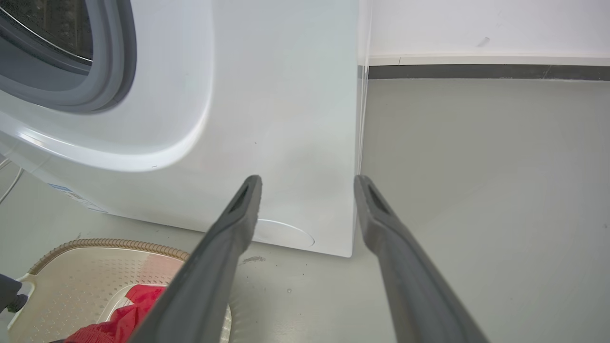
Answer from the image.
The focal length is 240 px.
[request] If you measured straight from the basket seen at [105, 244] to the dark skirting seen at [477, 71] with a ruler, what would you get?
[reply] 93.3 cm
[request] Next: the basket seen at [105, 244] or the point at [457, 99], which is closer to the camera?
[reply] The basket seen at [105, 244]
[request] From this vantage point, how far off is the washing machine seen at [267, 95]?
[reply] 16.0 cm
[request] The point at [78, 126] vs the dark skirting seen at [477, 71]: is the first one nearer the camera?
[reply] Yes
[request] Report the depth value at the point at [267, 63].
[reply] 14.2 cm
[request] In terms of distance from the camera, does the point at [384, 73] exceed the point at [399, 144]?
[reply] Yes
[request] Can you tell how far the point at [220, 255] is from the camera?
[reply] 7.1 cm
